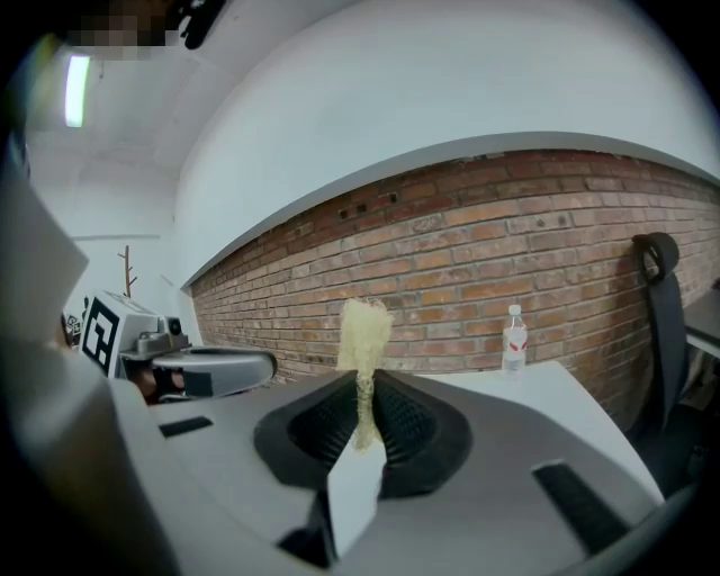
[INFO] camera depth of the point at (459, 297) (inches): 19
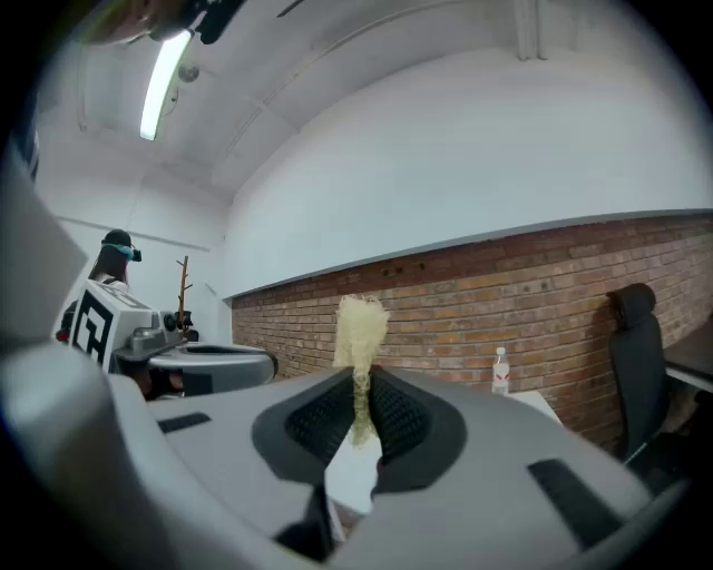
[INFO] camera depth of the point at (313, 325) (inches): 44
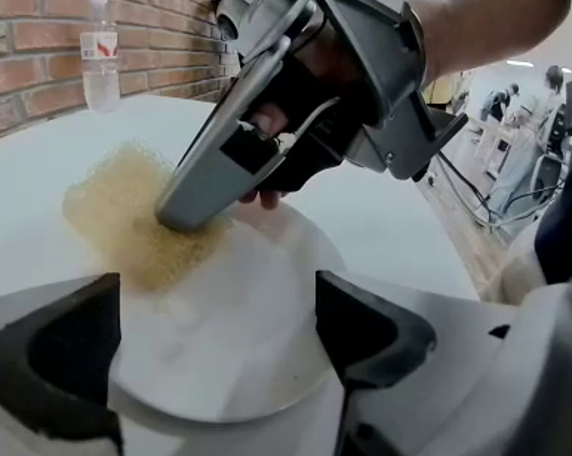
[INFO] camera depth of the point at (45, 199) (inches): 5
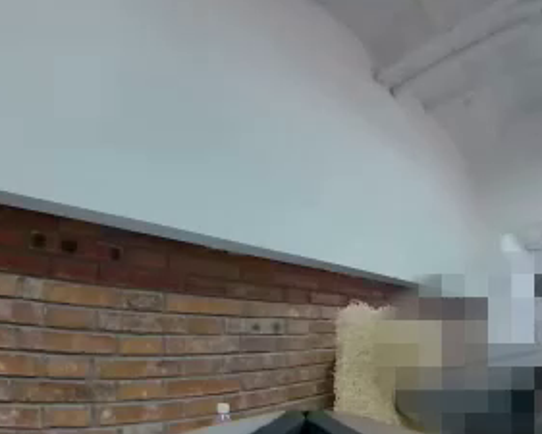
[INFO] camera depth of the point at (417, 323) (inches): 6
